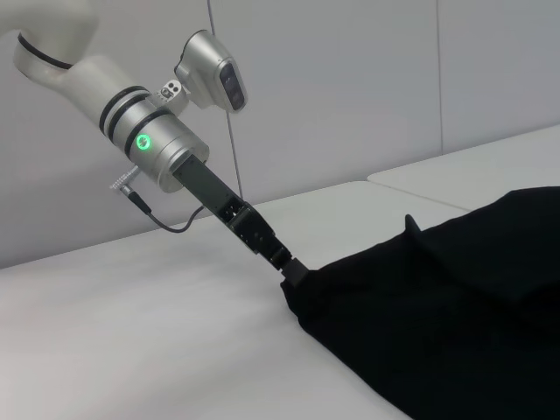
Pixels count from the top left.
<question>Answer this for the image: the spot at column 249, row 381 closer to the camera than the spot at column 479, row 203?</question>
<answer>Yes.</answer>
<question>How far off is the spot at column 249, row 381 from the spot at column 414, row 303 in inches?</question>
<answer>6.1 in.</answer>
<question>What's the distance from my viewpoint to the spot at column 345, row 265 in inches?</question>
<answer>21.0 in.</answer>
